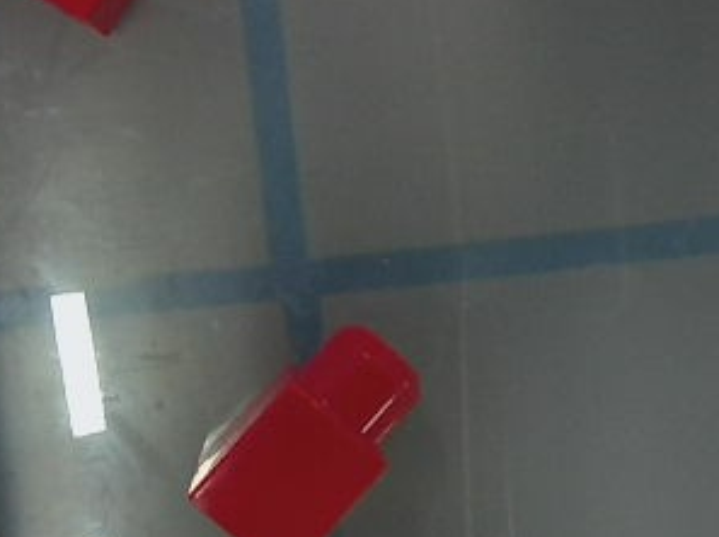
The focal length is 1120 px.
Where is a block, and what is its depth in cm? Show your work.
Location: (303, 458)
Edges: (227, 533), (395, 349)
Size in pixels = √((395 - 227)² + (533 - 349)²) = 249 px
Physical size ≈ 5.9 cm
Distance = focal length · physical size / size in pixels = 1120 · 5.9 / 249 = 26.5 cm
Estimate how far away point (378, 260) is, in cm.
29.1
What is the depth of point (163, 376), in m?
0.29
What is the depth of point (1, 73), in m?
0.28
